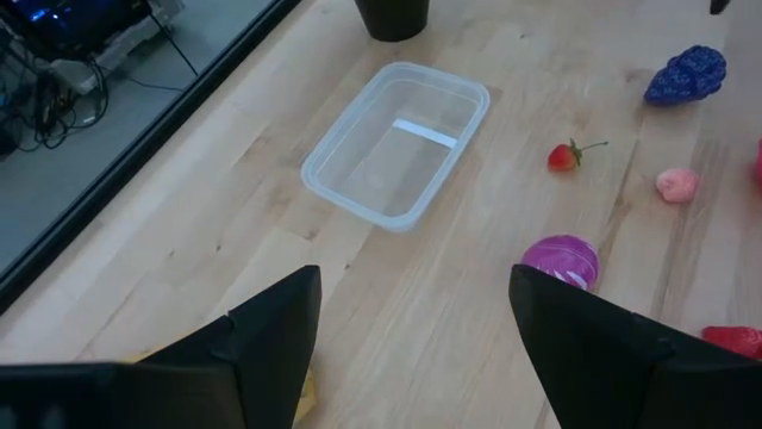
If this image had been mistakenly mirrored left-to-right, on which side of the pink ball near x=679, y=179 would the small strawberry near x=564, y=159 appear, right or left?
right

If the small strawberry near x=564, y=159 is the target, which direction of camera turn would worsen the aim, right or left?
left

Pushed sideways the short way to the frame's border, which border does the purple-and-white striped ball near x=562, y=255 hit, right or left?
right

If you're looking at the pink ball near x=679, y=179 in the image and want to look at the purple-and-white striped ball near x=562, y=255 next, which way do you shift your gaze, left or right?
left

